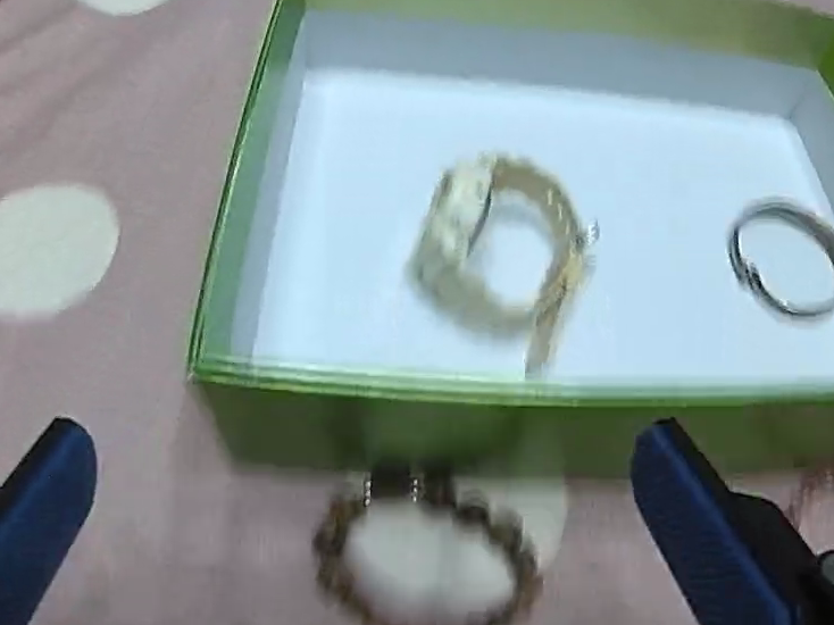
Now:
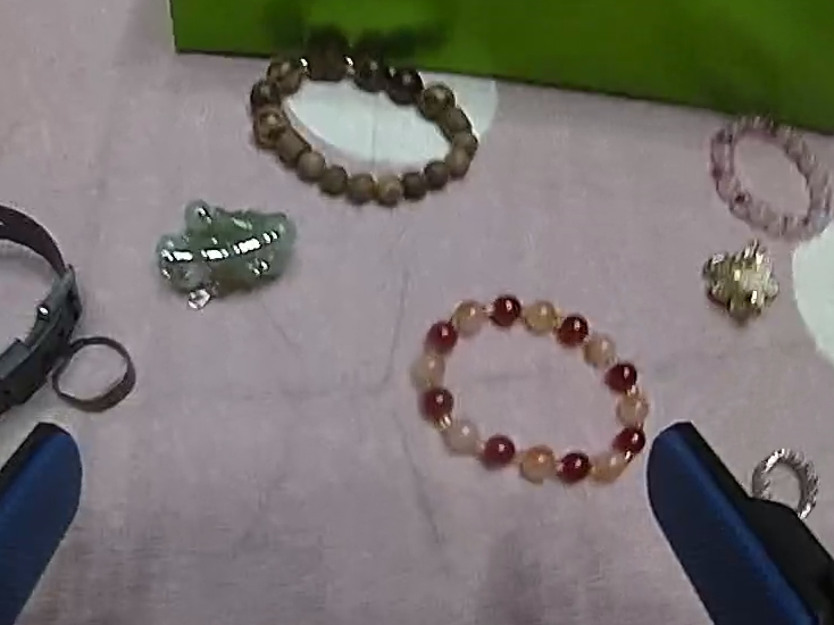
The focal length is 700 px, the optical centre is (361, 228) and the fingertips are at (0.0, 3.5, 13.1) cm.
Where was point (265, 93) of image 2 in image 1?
[328, 538]
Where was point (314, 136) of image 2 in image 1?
[379, 575]
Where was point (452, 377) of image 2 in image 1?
out of view
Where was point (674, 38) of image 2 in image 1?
[759, 428]
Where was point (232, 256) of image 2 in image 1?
out of view
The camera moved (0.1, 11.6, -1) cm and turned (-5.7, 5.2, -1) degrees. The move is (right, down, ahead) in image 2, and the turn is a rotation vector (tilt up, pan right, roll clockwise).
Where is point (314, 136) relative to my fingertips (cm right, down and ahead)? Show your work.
Match in image 1: (379, 575)
Lens distortion: too large to triangulate
Depth by eye ≈ 21.5 cm
Right of the camera = (x - centre x) · depth / focal length = (314 - 361) · 21.5 / 700 = -1.4 cm
Down from the camera = (y - centre y) · depth / focal length = (136 - 228) · 21.5 / 700 = -2.8 cm
Offset = (right, down, depth) - fingertips = (-1.4, -2.8, 21.5) - (0.0, 3.5, 13.1) = (-1.4, -6.3, 8.4) cm
Between the fingers? no
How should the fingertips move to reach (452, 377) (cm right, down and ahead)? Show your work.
Match in image 1: out of view, so can't triangulate
Depth by eye ≈ 17.6 cm
Right of the camera ≈ 2.4 cm
Down from the camera ≈ 3.9 cm
Offset = (right, down, depth) - fingertips = (2.4, 3.9, 17.6) - (0.0, 3.5, 13.1) = (2.4, 0.4, 4.5) cm
Between the fingers? no
